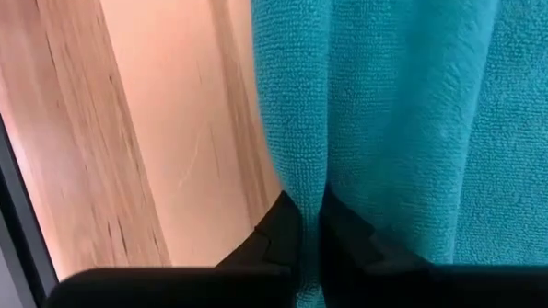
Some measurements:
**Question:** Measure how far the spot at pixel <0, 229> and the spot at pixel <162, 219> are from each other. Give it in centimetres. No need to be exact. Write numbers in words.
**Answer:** Six centimetres

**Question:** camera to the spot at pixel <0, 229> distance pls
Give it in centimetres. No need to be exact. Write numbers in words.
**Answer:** Eleven centimetres

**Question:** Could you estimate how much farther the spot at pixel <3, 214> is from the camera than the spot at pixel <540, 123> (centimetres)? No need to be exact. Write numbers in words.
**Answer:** Three centimetres

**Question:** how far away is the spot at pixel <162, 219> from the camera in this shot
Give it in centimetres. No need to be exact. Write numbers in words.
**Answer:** Eleven centimetres

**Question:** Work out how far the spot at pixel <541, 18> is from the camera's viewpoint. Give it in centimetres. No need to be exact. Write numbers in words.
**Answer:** Eight centimetres

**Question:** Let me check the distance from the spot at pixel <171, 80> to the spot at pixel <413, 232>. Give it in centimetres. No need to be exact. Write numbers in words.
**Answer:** Nine centimetres

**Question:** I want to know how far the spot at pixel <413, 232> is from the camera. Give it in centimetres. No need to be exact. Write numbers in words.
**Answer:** Nine centimetres

